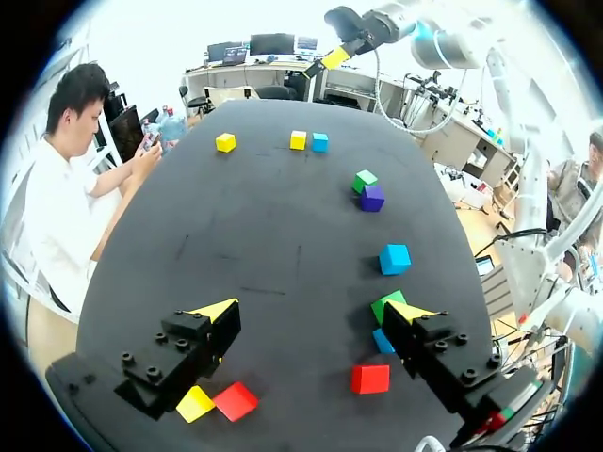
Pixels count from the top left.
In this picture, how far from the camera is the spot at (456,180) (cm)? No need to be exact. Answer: 153 centimetres
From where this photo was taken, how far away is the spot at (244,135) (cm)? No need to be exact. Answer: 43 centimetres
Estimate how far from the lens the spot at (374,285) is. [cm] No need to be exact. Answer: 24 centimetres
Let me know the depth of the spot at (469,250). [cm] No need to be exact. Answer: 30 centimetres
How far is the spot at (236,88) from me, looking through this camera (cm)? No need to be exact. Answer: 111 centimetres
